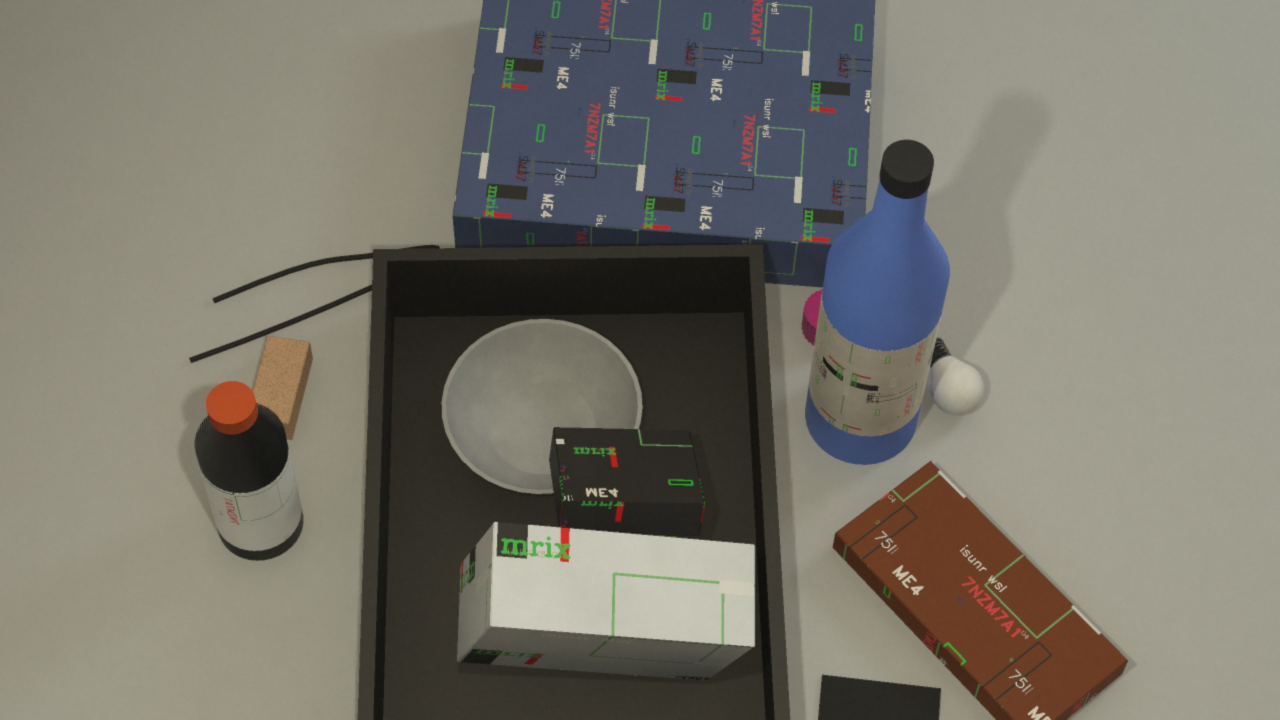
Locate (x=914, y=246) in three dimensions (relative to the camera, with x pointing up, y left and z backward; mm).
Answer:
(68, -164, -1519)

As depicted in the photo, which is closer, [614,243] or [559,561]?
[559,561]

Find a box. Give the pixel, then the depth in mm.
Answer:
(626, 481), 1591 mm

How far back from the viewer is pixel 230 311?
1.76 m

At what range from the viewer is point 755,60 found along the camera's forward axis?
1.81 metres

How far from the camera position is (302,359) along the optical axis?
1714 mm

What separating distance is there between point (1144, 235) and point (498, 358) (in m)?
0.47

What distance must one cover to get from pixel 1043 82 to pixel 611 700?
1.912ft

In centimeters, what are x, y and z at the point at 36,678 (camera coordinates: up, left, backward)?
(-20.2, 38.4, -162.1)

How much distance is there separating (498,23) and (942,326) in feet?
1.25

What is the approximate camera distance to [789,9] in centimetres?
182.9

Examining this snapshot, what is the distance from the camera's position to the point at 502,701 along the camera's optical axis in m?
1.61

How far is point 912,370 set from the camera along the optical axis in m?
1.61

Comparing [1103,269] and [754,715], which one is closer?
[754,715]

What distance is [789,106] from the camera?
1786 mm

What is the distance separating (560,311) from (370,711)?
0.35 meters

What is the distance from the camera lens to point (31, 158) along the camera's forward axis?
1.82 meters

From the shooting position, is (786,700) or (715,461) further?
(715,461)
